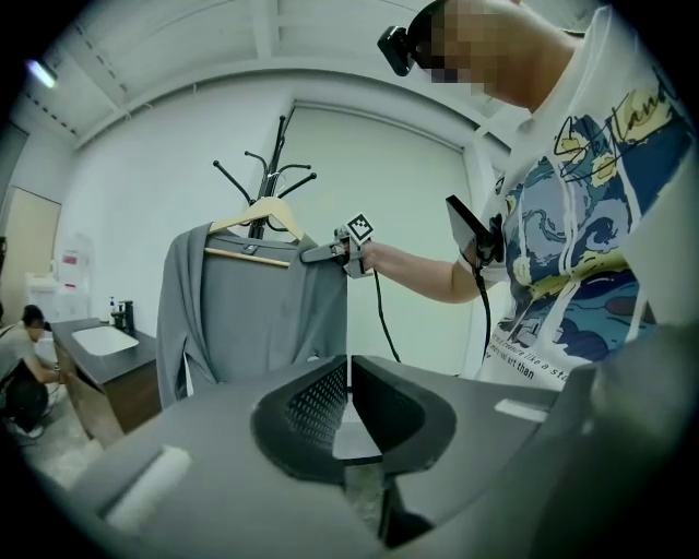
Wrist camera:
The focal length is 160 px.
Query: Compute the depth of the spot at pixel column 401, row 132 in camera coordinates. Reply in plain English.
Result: Around 1.024 m.
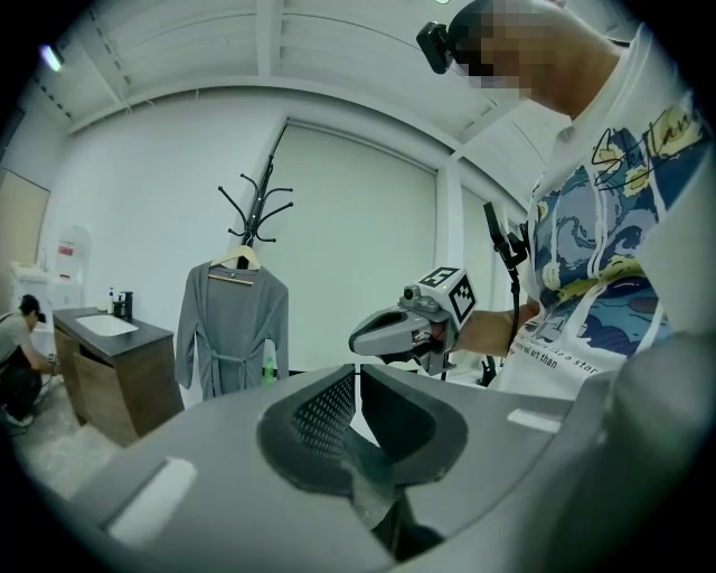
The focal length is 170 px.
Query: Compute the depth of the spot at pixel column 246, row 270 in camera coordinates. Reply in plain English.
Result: Around 0.620 m.
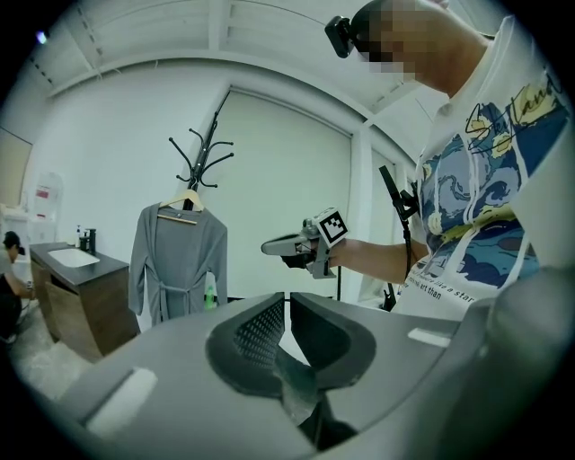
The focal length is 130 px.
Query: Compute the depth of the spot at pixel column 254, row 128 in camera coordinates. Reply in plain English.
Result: Around 1.056 m.
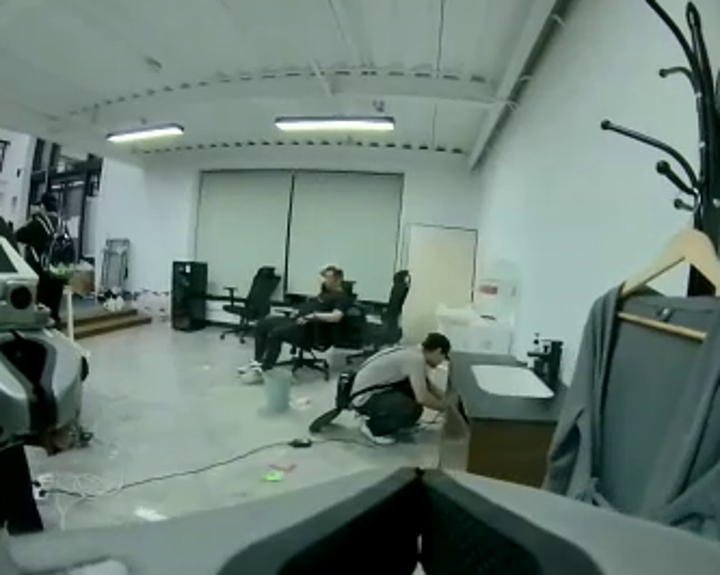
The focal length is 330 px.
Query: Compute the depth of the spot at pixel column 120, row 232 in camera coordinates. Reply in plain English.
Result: Around 5.058 m.
